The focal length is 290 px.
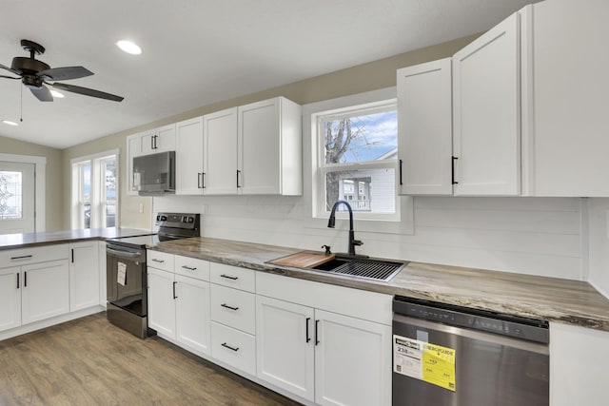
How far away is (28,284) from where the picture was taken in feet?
9.21

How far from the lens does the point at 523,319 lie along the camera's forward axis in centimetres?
115

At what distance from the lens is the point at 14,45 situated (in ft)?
7.70

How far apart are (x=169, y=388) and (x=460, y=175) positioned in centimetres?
235

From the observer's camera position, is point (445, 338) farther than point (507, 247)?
No

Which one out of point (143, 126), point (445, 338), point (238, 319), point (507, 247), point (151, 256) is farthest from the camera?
point (143, 126)

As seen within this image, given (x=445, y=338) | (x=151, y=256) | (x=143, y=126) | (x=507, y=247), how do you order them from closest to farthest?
(x=445, y=338) < (x=507, y=247) < (x=151, y=256) < (x=143, y=126)

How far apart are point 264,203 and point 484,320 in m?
1.96

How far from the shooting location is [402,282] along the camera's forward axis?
1.49 metres

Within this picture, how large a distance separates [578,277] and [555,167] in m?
0.72

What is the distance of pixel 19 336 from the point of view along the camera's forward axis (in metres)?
2.86

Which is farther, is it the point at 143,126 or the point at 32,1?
the point at 143,126

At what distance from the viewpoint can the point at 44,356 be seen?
2.50 metres

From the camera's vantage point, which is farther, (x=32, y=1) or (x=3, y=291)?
(x=3, y=291)

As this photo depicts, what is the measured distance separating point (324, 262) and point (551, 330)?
1.23 meters

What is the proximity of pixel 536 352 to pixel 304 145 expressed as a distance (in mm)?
1947

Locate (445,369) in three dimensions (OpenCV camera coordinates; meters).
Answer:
(0.62, 0.73, 1.27)

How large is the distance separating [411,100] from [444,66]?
0.24m

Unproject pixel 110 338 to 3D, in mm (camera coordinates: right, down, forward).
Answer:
(-1865, 1301, 2791)

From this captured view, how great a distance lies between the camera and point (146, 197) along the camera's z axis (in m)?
3.92

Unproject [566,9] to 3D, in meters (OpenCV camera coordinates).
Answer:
(1.06, -0.78, 1.17)

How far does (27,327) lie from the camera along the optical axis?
2.90 meters

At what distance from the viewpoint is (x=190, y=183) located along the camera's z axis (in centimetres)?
288
